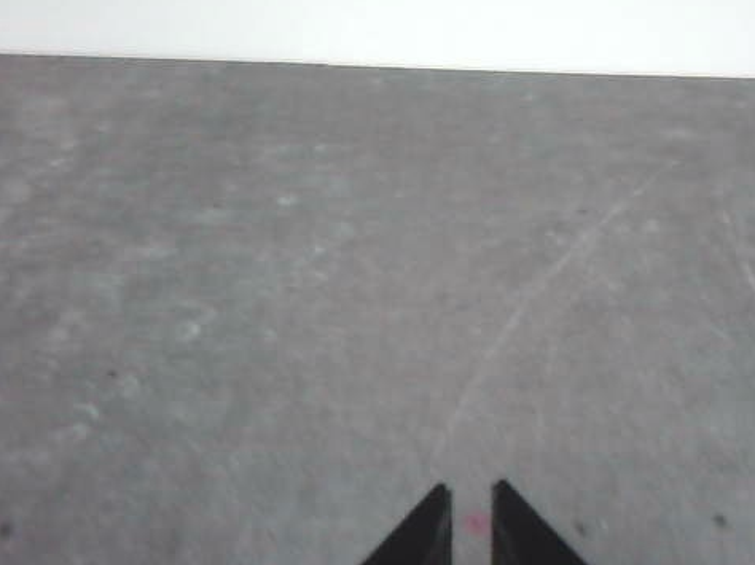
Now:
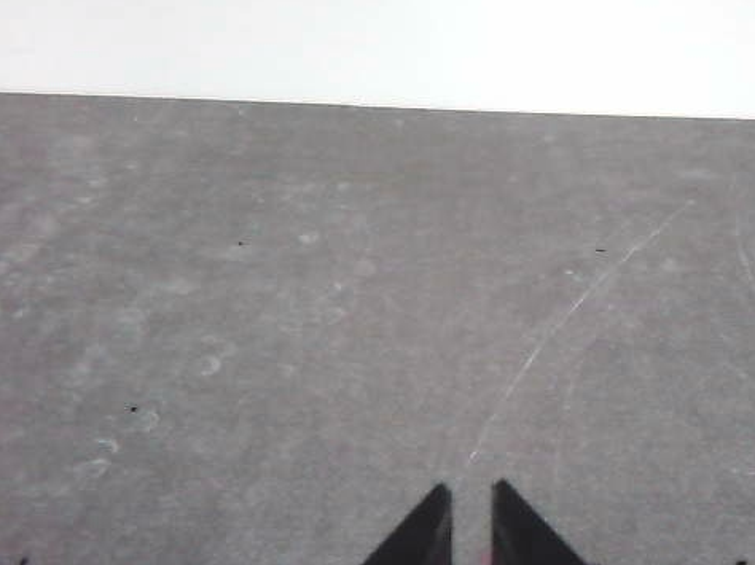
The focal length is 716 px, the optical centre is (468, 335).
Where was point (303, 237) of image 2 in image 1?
[281, 200]
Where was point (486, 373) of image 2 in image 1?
[469, 336]
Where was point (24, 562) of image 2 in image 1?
[6, 528]
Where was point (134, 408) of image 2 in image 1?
[113, 374]
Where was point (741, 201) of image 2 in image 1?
[723, 161]
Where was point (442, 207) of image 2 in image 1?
[422, 169]
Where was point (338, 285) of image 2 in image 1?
[318, 248]
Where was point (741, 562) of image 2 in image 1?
[719, 518]
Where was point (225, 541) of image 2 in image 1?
[208, 506]
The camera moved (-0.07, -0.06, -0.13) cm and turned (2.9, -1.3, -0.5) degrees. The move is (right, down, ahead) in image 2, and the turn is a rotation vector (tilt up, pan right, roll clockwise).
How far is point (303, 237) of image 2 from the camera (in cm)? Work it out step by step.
Match in image 1: (281, 200)
Lens distortion: small
Without the rotation = (281, 200) rotated by (-2.9, 1.3, 0.5) degrees = (301, 236)
Shift in x = 301 - 303 = -2 px, too small to triangulate
Depth ≈ 45.8 cm
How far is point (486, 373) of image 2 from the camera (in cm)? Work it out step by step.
Match in image 1: (469, 336)
Lens distortion: small
Without the rotation = (469, 336) rotated by (-2.9, 1.3, 0.5) degrees = (485, 372)
Shift in x = 485 - 486 = -1 px, too small to triangulate
Depth ≈ 35.0 cm
